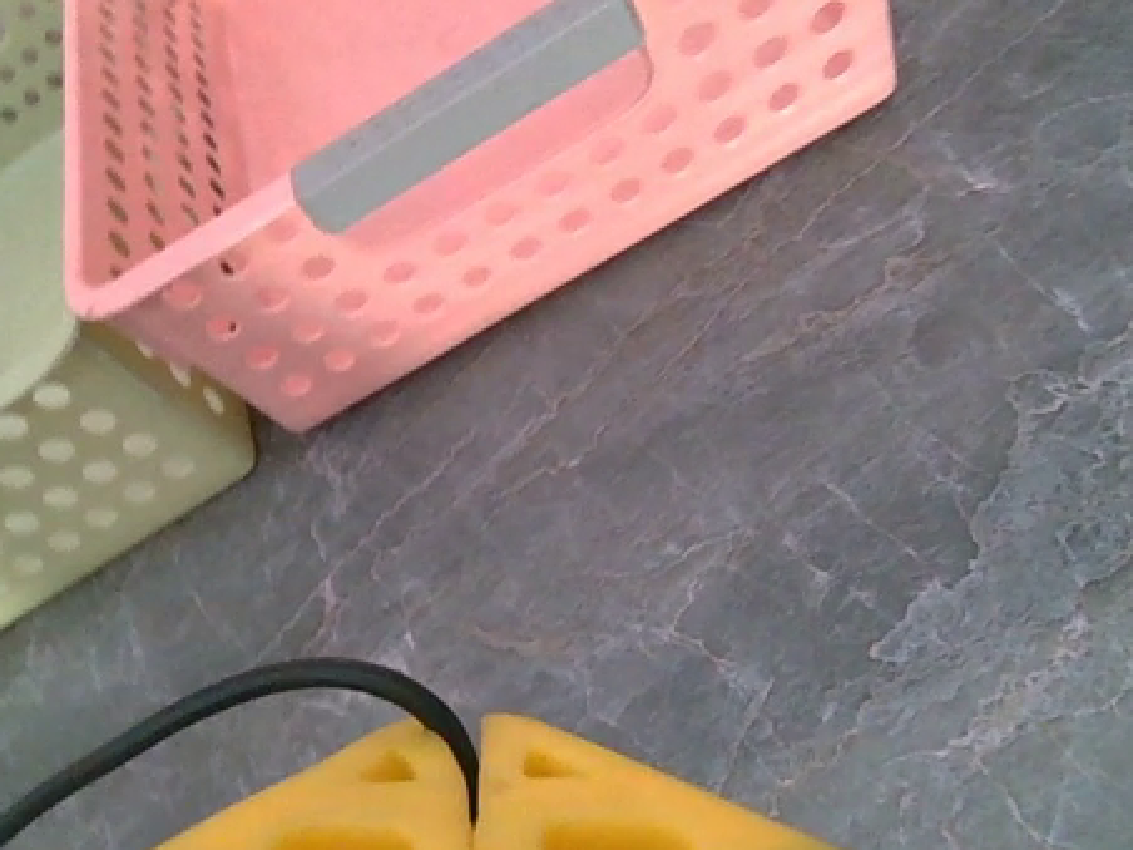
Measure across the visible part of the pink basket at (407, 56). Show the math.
Actual size ≈ 21.9 cm
Edge pixels: (66, 114), (858, 114)
Apparent size = 858 - 66 = 792 px
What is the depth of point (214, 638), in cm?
27.6
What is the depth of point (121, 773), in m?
0.268
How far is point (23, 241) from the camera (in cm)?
43.7
